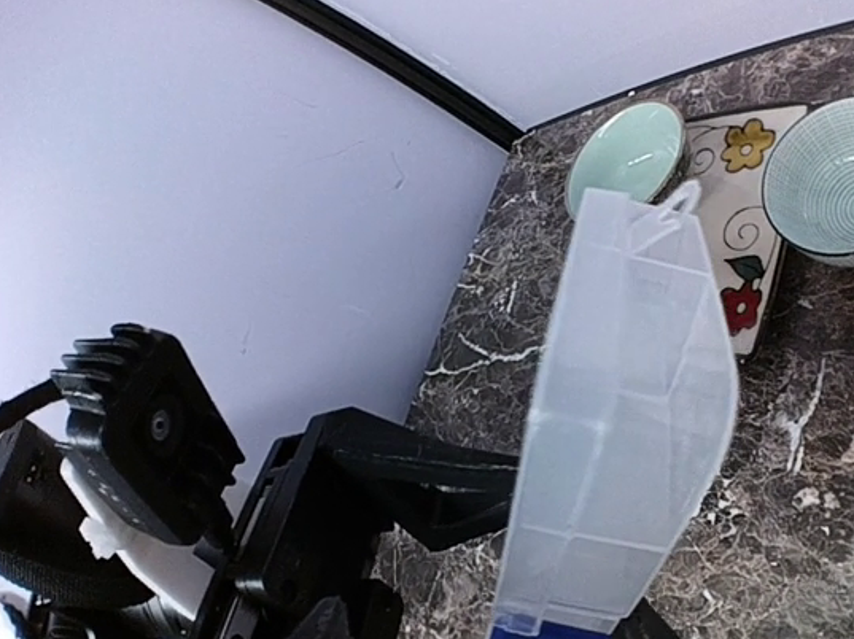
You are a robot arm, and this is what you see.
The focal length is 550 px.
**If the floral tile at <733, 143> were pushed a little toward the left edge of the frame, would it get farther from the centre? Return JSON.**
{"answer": "no"}

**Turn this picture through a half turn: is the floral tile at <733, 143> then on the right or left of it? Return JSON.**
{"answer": "left"}

